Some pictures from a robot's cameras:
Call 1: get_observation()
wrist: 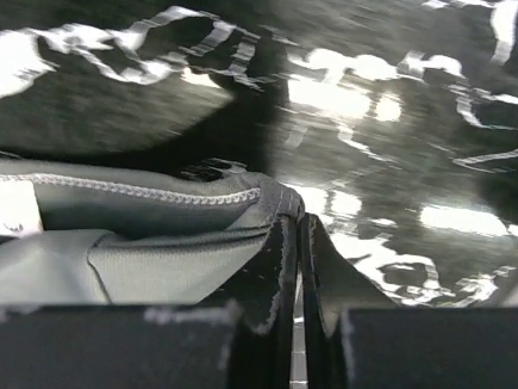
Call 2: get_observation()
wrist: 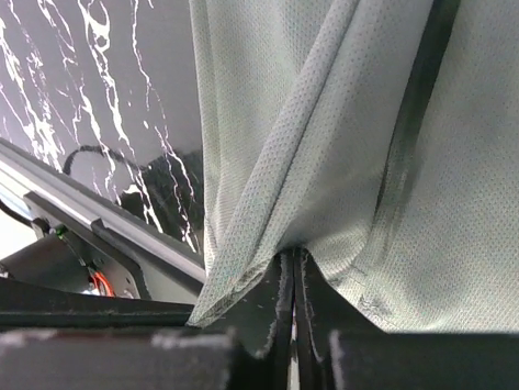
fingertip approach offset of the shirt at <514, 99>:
1.2 cm
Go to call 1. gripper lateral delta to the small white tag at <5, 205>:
10.9 cm to the left
